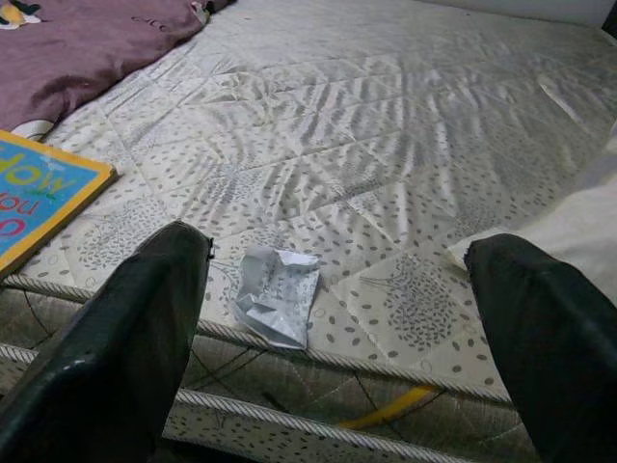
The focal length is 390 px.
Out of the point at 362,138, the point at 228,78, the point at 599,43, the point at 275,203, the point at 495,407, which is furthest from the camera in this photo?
the point at 599,43

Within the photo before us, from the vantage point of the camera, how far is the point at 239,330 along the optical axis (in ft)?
1.062

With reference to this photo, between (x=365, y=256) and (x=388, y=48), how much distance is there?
0.653 metres

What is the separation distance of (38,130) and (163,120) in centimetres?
14.9

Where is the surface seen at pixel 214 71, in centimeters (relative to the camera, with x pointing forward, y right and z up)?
(68.6, -16.2, 27.5)

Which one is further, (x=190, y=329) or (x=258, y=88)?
(x=258, y=88)

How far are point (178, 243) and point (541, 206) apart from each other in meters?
0.529

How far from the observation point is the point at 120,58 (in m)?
0.639

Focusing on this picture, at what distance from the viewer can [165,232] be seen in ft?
0.286

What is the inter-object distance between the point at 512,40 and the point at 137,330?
1.213 metres

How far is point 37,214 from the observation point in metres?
0.385

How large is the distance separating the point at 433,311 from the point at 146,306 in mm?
328

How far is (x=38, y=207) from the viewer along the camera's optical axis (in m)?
0.391

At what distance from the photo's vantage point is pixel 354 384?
12.15 inches

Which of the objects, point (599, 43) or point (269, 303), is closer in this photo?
point (269, 303)

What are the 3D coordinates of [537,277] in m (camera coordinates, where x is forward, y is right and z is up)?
(0.073, 0.043, -0.009)

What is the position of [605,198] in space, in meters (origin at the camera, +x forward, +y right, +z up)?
(0.342, 0.262, 0.027)

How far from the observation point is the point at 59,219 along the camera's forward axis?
1.261 ft

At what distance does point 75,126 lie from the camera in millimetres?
519

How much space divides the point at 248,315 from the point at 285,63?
584mm

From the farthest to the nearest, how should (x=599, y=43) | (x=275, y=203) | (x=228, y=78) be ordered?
(x=599, y=43) > (x=228, y=78) > (x=275, y=203)

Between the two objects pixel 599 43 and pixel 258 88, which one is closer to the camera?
pixel 258 88

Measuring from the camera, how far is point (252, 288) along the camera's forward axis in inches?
12.51
